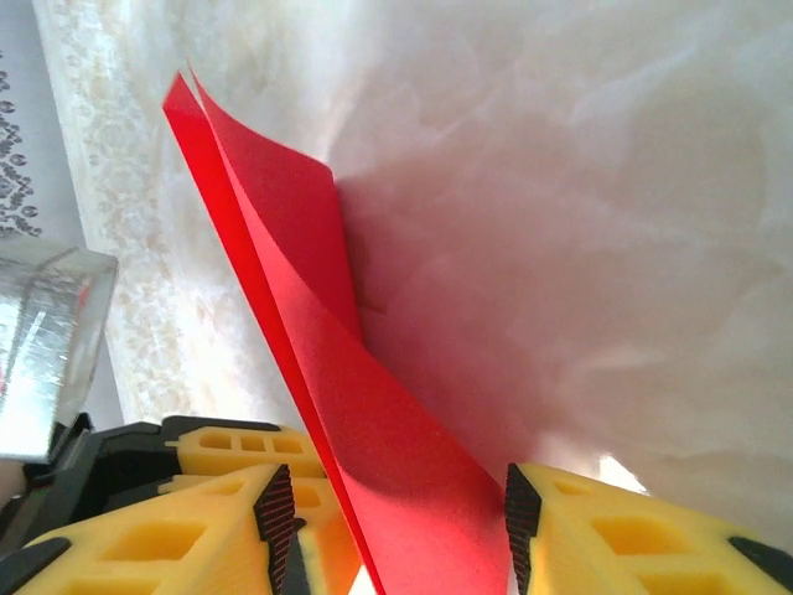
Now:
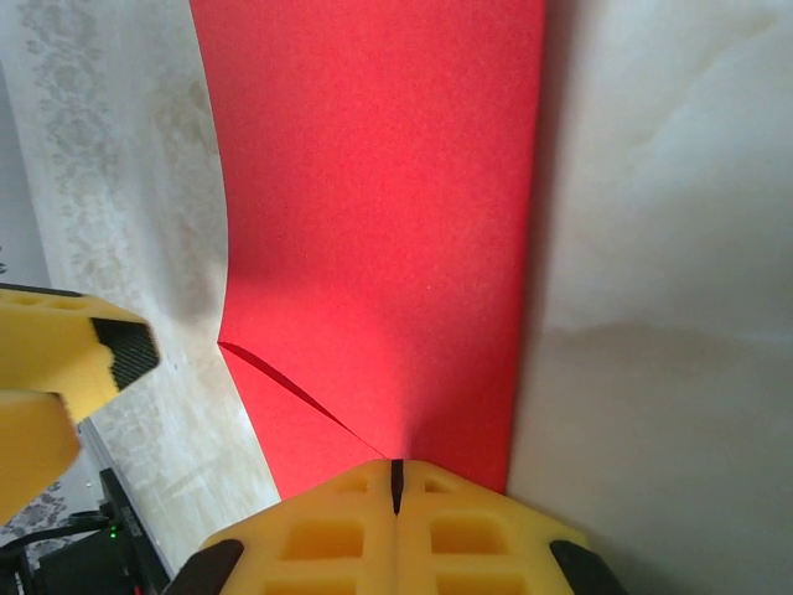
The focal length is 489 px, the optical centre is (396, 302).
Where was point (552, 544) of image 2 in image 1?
on the gripper
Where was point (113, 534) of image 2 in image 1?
out of view
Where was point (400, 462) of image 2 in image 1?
on the gripper
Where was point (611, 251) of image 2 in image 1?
[702, 400]
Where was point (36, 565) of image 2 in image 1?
out of view
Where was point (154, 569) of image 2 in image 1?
out of view
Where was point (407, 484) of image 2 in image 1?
on the gripper
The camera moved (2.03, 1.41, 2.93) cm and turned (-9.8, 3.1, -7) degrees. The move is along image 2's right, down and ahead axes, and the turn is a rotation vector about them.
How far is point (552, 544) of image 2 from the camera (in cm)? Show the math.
In image 1: it moves with the camera, so can't triangulate
Depth ≈ 6.2 cm
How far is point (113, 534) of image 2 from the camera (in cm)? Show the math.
In image 1: out of view, so can't triangulate
Depth ≈ 39.5 cm
